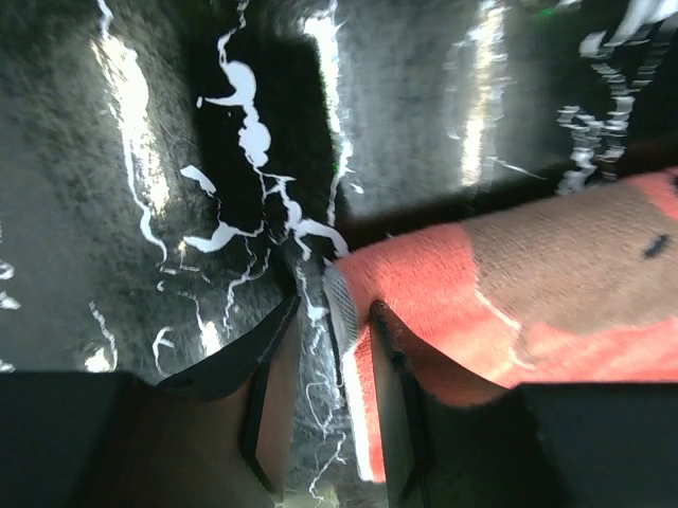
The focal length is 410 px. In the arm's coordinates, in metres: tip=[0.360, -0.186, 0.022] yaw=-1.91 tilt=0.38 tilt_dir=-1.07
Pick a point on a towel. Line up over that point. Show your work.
Towel: pixel (556, 288)
Going straight down, the gripper lands at: (335, 311)
Gap right in the picture ≈ 0.077 m
Gap up in the picture ≈ 0.009 m
Picture right, in the arm's axes = (cos(yaw), sin(yaw)) = (cos(-1.91), sin(-1.91)) = (-0.333, -0.943)
Picture up, in the arm's axes = (-sin(yaw), cos(yaw)) = (0.943, -0.333)
Move = gap right × picture right + gap up × picture up = 0.077 × (-0.333, -0.943) + 0.009 × (0.943, -0.333) = (-0.017, -0.076) m
Target = tip + move = (0.360, -0.186) + (-0.017, -0.076) = (0.343, -0.262) m
Distance to move = √((-0.017)² + (-0.076)²) = 0.078 m
Lined up to begin with (within 0.02 m)? 0.078 ≥ 0.02, so no
